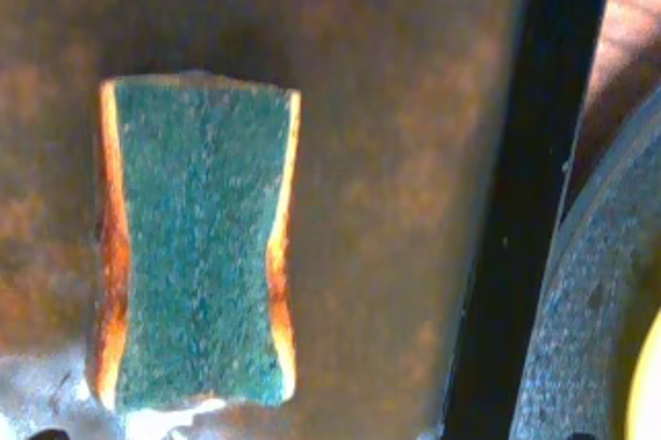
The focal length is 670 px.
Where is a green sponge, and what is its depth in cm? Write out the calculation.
Pixel: (200, 245)
Edge pixels: (197, 410), (200, 75)
Size in pixels = √((200 − 197)² + (410 − 75)²) = 335 px
True size ≈ 8.9 cm
Depth = focal length × true size / size in pixels = 670 × 8.9 / 335 = 17.8 cm
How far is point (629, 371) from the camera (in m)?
0.244
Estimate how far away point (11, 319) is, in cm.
19.2
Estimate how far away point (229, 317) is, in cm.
17.7
